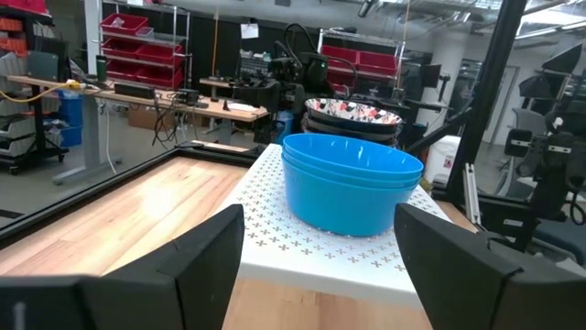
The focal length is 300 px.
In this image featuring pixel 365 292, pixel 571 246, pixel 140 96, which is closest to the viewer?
pixel 365 292

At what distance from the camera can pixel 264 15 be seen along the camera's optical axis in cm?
436.7

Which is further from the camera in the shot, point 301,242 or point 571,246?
point 571,246

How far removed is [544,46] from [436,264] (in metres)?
5.974

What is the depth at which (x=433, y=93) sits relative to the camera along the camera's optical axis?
4.607 meters

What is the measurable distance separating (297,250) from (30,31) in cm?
311.1

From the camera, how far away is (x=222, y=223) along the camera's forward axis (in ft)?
0.284

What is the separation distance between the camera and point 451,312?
0.075m

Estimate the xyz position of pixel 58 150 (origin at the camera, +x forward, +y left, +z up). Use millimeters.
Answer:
(2911, 2356, 169)

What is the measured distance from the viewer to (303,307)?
13.34 inches

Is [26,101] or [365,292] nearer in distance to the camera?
[365,292]

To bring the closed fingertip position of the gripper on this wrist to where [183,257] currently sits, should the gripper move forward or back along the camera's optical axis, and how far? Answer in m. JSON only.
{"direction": "back", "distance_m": 0.044}

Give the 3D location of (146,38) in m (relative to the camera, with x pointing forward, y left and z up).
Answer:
(3.936, 2.001, 1.736)

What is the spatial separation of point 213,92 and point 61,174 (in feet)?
7.011

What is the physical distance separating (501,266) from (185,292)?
0.066 meters

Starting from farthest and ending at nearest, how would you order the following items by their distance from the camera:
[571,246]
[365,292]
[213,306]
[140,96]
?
1. [140,96]
2. [571,246]
3. [365,292]
4. [213,306]

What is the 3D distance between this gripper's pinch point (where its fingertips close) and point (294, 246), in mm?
110

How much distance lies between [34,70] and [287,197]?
2.922 meters

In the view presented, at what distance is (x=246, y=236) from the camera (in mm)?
215

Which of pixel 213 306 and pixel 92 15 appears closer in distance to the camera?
pixel 213 306

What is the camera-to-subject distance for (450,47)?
4.477 metres

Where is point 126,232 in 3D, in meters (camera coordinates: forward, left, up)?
(0.427, 0.245, -0.094)

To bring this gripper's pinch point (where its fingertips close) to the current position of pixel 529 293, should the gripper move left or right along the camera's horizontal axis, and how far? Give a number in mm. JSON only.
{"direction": "right", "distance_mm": 32}

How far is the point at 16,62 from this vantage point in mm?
2221

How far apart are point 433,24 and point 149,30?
4.099m

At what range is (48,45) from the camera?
2.307m

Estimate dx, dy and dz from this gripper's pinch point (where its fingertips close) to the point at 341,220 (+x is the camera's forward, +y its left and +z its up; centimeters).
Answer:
(11.9, -2.6, -2.1)
